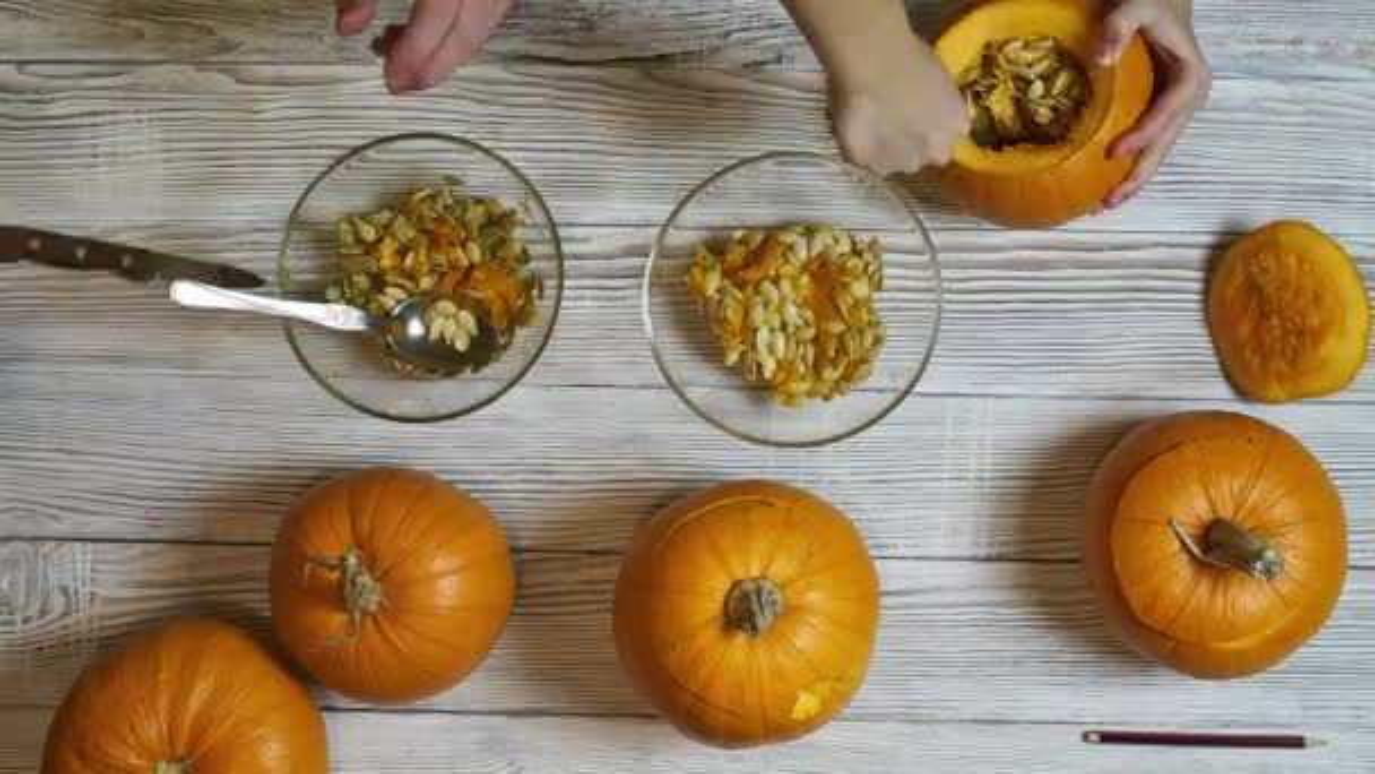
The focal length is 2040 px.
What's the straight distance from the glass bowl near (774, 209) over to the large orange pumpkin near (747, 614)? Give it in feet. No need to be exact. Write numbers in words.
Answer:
one foot
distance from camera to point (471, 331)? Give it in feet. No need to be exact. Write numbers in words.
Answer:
four feet
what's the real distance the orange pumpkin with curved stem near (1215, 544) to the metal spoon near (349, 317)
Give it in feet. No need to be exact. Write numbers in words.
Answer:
two feet
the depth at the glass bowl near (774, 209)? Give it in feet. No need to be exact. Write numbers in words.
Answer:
four feet
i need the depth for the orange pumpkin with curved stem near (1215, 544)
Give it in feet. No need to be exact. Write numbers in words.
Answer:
four feet
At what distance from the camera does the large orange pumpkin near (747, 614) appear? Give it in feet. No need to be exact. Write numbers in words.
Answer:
four feet
